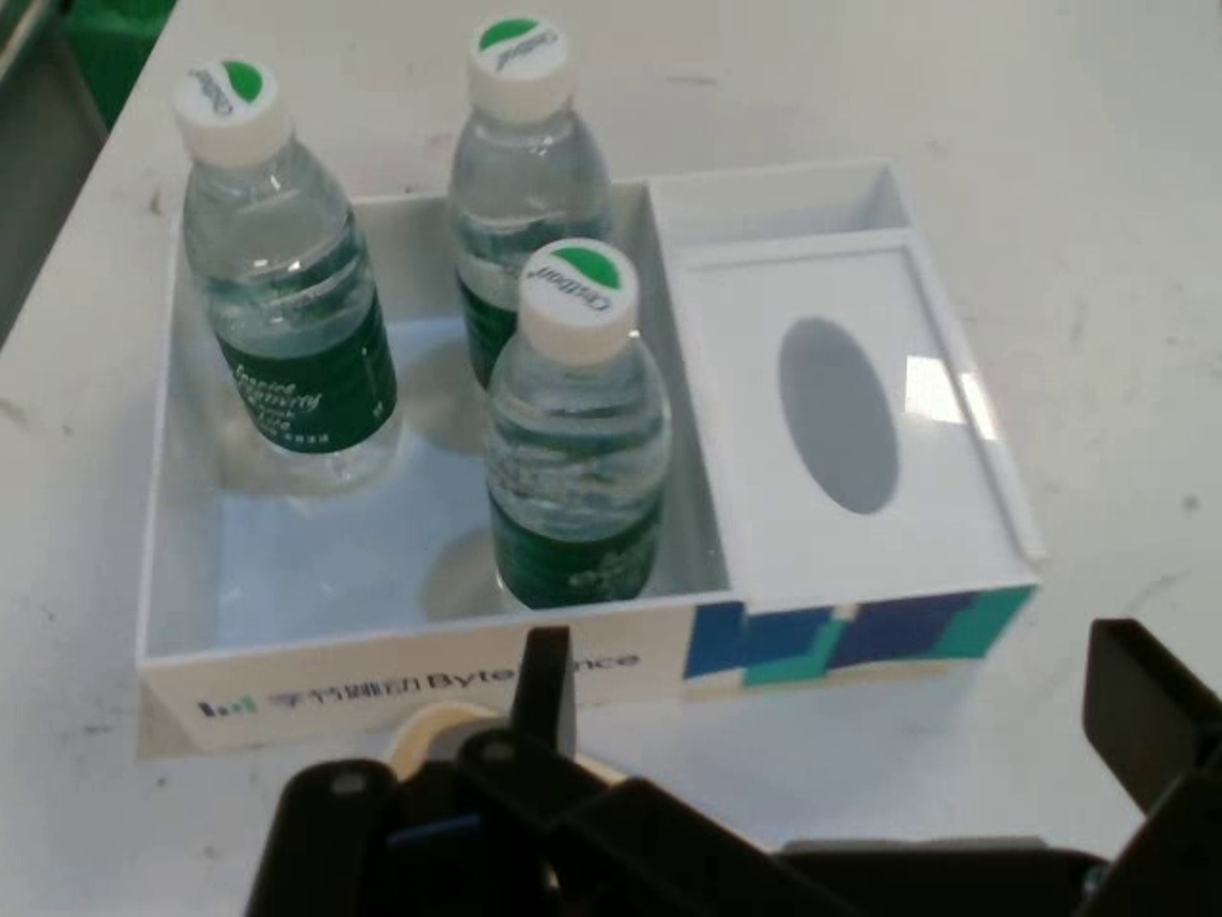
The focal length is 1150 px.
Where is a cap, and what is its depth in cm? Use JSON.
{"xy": [235, 123], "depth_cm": 33.5}
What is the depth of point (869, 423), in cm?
42.3
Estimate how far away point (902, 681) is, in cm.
44.7
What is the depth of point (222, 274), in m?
0.375
